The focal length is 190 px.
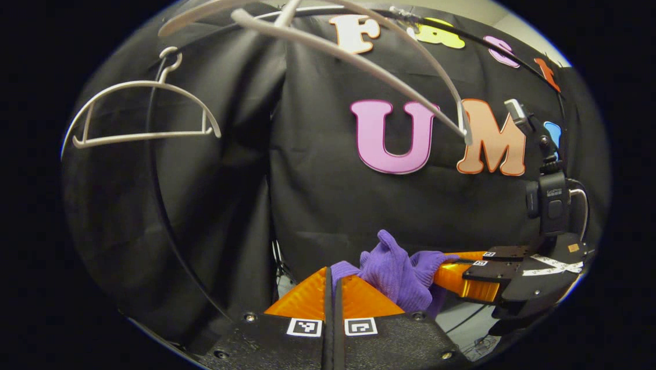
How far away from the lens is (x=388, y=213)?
0.574 m

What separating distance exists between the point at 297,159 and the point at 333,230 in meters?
0.312

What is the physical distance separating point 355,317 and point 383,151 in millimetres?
542

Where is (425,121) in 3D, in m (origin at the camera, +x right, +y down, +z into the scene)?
(0.296, -0.220, 0.483)

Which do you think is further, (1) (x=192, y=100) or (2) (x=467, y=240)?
(2) (x=467, y=240)

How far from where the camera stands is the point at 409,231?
1.834 ft

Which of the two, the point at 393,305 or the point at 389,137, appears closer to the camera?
the point at 393,305

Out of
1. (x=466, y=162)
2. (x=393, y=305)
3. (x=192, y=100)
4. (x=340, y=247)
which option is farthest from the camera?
(x=340, y=247)

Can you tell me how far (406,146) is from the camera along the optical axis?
531 mm

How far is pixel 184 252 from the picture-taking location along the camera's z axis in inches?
14.99

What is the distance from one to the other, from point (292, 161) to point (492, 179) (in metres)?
0.696

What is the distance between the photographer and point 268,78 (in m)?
0.599

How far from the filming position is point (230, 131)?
50.9 centimetres

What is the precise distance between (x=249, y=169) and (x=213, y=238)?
0.952 feet

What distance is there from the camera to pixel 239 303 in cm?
53.3

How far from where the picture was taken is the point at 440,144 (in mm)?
478

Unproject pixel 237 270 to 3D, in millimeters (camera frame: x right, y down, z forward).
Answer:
(-326, 347, 546)

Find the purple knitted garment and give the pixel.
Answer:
[395, 271]

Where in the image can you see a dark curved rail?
(161, 205)
